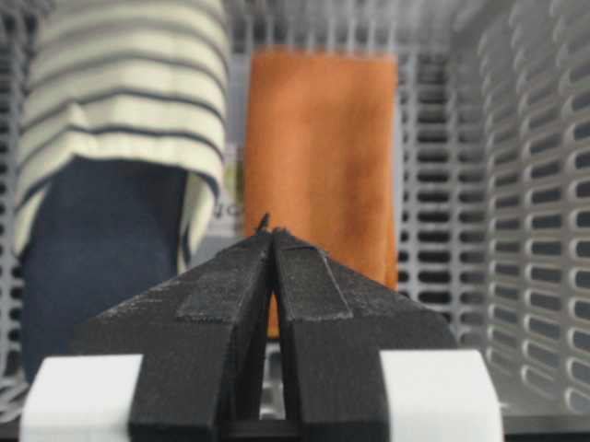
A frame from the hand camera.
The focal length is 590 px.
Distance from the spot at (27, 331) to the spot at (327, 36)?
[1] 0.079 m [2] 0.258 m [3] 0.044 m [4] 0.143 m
2
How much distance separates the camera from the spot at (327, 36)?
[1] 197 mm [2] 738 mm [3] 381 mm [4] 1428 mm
3
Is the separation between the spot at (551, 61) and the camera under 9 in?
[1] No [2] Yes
1
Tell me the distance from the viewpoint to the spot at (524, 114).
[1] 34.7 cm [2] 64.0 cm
1
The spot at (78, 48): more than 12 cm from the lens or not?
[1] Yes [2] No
1
